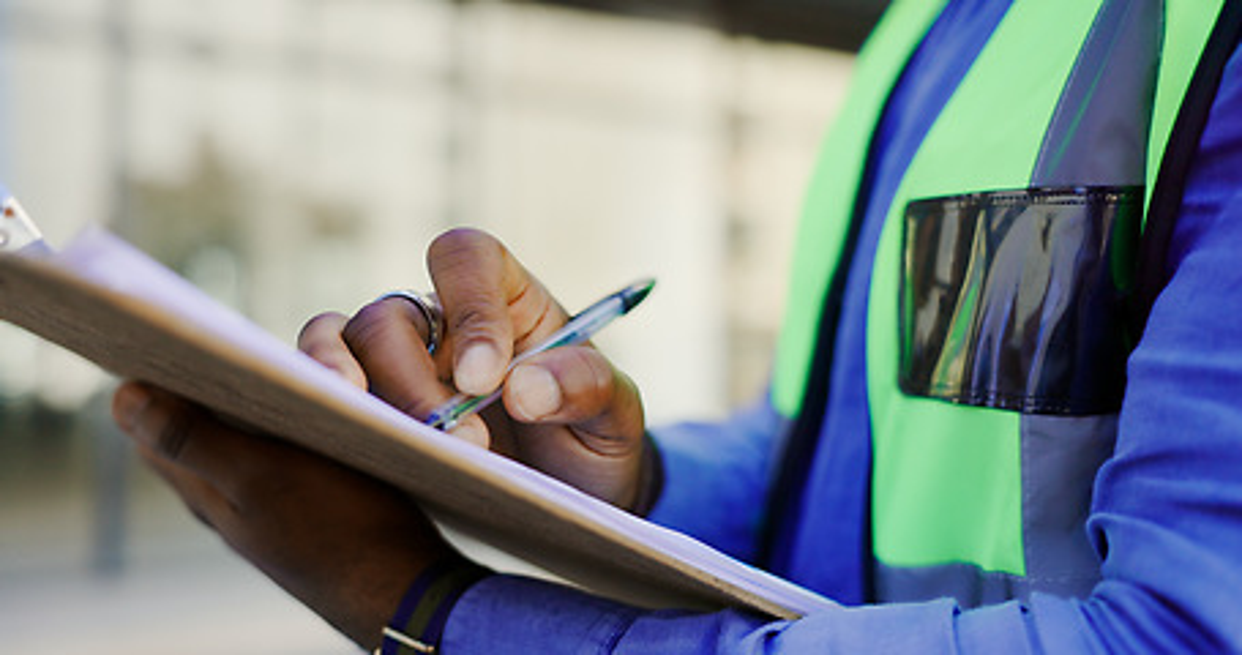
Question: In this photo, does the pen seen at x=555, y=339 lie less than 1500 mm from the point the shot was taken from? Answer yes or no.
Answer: yes

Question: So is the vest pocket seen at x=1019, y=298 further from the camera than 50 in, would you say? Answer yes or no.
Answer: no

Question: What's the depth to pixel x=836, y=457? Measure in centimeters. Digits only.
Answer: 66.2

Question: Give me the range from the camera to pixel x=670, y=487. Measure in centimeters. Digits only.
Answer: 70.6

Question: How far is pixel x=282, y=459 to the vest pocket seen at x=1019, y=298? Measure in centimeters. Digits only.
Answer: 25.9

